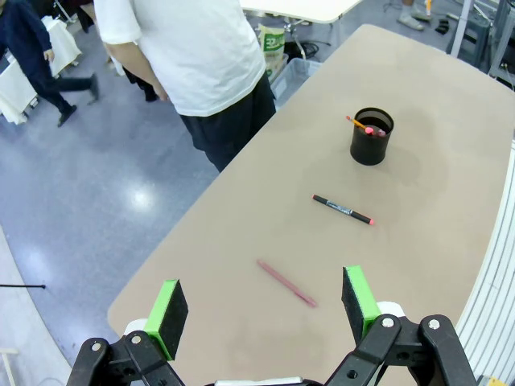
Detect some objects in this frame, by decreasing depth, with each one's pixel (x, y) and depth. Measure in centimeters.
- clear plastic bin: [298, 71], 194.6 cm
- green and white bag: [271, 39], 170.9 cm
- black pen holder: [368, 149], 57.0 cm
- black marker: [346, 211], 56.7 cm
- white table: [258, 260], 55.9 cm
- pink pen: [309, 301], 50.4 cm

